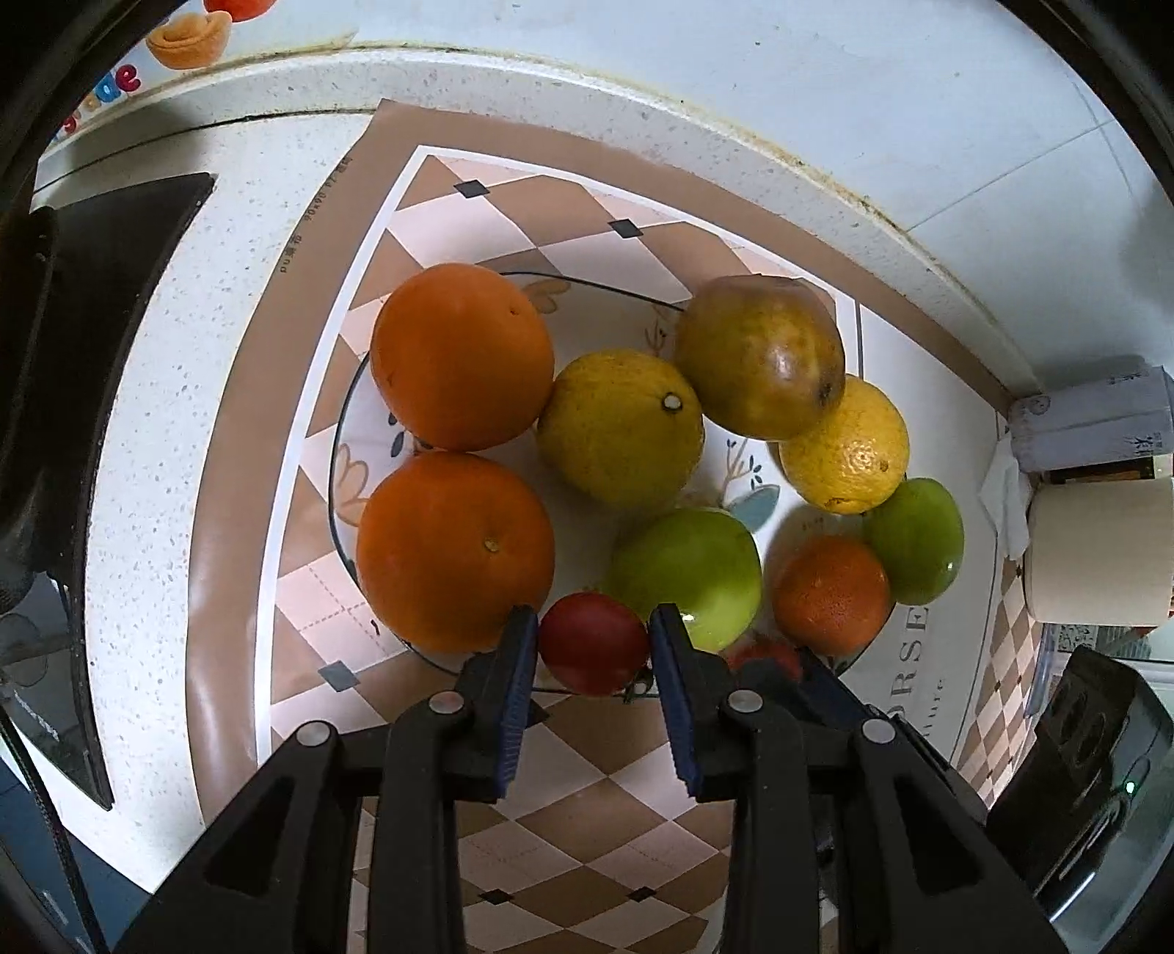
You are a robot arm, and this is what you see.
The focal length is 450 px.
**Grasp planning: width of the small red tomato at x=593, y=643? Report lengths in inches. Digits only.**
1.1

